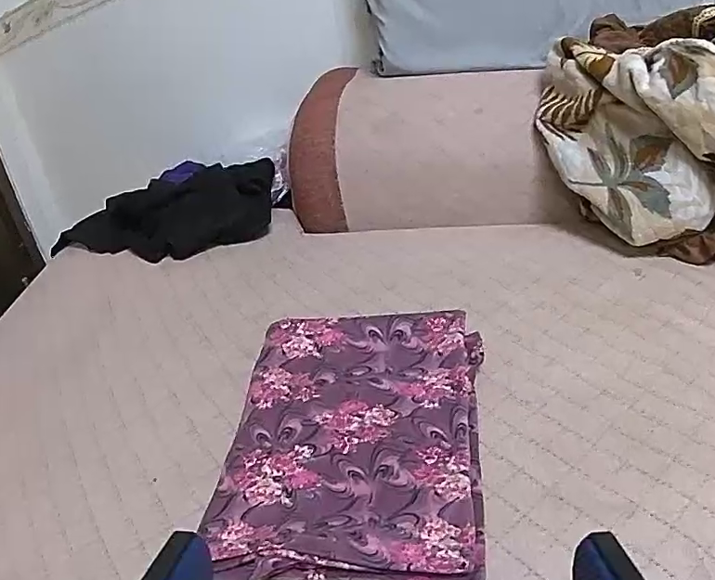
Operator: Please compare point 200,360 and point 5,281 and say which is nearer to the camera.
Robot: point 200,360
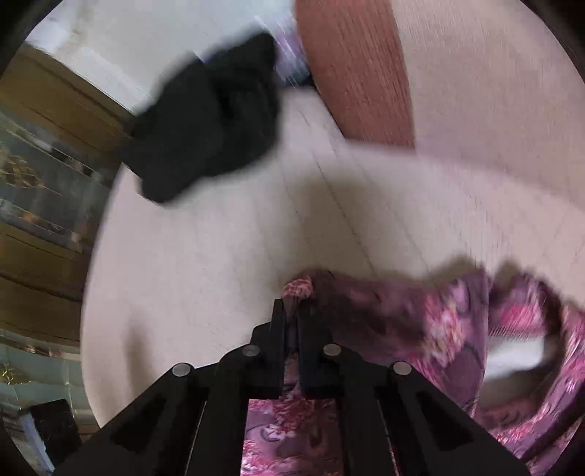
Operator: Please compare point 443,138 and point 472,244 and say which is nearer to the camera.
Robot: point 472,244
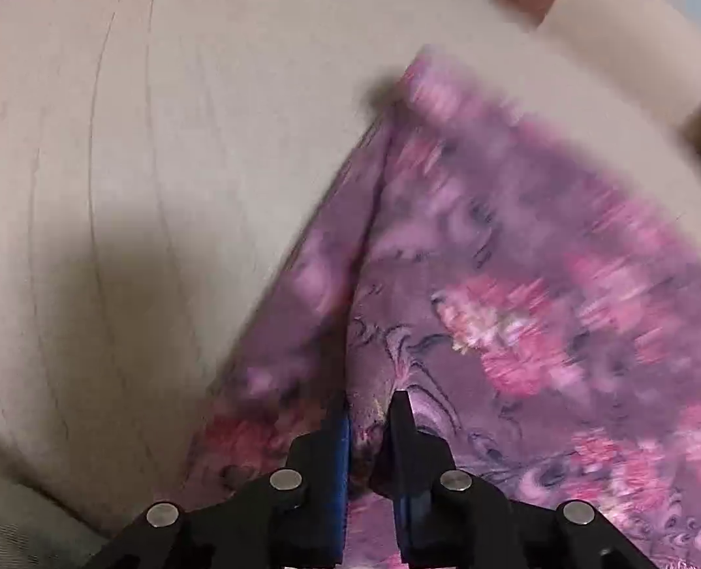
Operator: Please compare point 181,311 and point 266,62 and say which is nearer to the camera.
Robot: point 181,311
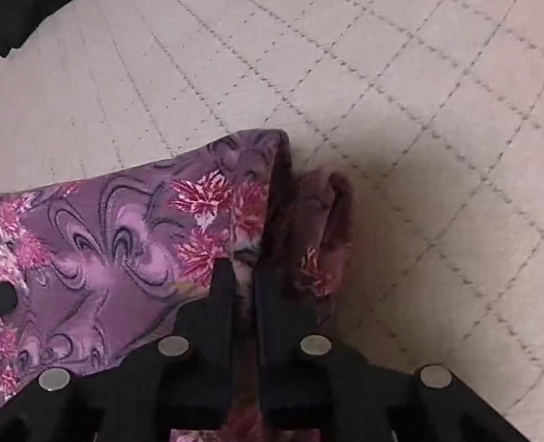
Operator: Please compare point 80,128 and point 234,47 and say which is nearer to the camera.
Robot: point 234,47
